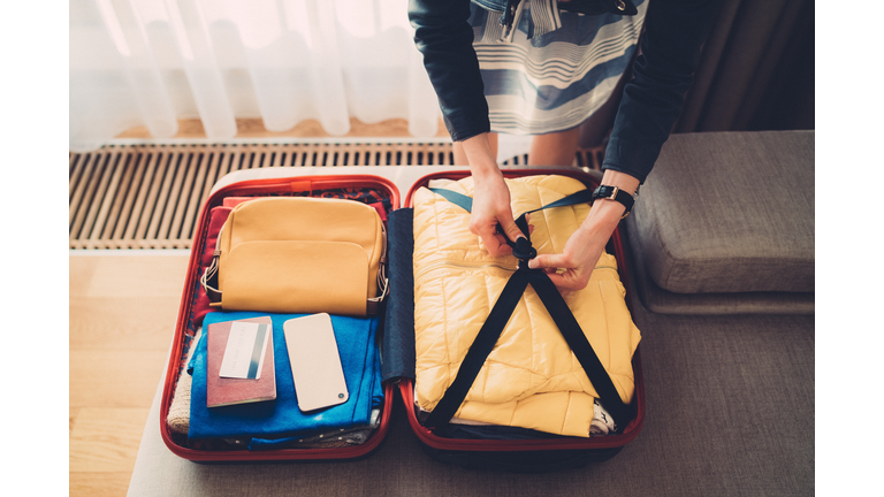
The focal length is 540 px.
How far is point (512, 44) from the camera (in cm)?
94.7
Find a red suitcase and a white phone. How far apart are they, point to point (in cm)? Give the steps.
Red suitcase: pixel (391, 351), depth ≈ 82.7 cm
White phone: pixel (315, 362), depth ≈ 80.4 cm
Offset in the image plane ≈ 11.1 cm
Depth offset = 82.7 - 80.4 = 2.3 cm
Straight-line distance = sqrt(offset in the image plane^2 + depth offset^2) = sqrt(11.1^2 + 2.3^2) = 11.3 cm
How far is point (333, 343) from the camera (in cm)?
82.1
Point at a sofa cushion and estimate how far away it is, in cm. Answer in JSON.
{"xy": [729, 214], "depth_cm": 95.6}
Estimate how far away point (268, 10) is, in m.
1.30
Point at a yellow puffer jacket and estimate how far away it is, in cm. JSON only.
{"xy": [531, 330], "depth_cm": 78.8}
